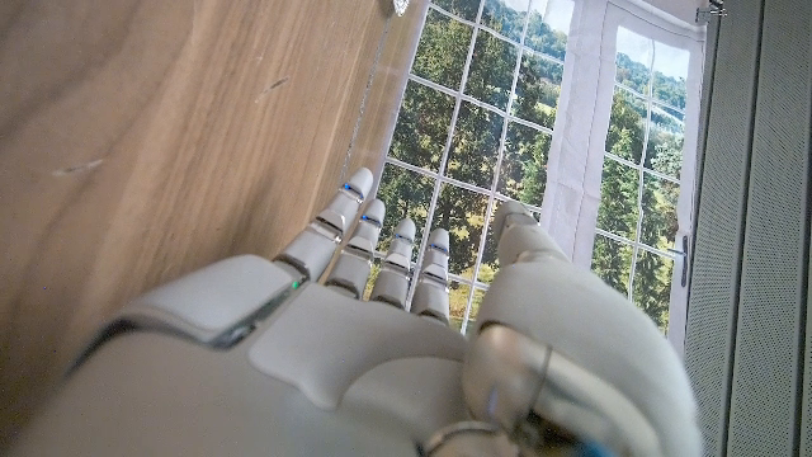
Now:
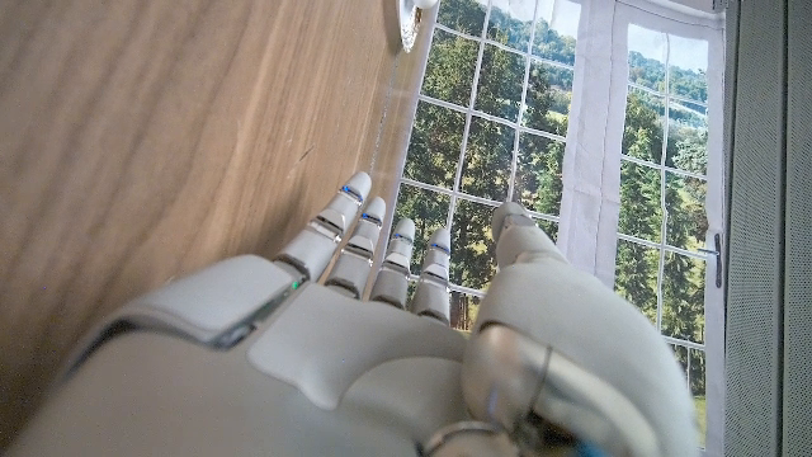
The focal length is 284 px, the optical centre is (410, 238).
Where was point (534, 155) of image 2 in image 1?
[521, 145]
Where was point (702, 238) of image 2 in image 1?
[672, 238]
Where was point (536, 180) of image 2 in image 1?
[521, 170]
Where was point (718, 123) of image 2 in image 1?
[694, 131]
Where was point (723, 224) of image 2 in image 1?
[691, 226]
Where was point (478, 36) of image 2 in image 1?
[473, 20]
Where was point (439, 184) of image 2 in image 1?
[425, 166]
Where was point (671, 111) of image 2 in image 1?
[653, 114]
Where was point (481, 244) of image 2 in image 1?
[463, 229]
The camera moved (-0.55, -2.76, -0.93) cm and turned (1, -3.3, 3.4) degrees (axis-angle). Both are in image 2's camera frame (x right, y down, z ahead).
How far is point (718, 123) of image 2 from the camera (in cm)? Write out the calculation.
Match in image 1: (694, 131)
Lens distortion: small, but non-square pixels can throw off triangulation
Depth by eye ≈ 75.7 cm
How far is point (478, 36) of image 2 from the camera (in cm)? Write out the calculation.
Match in image 1: (473, 20)
Lens distortion: small, but non-square pixels can throw off triangulation
Depth by eye ≈ 74.2 cm
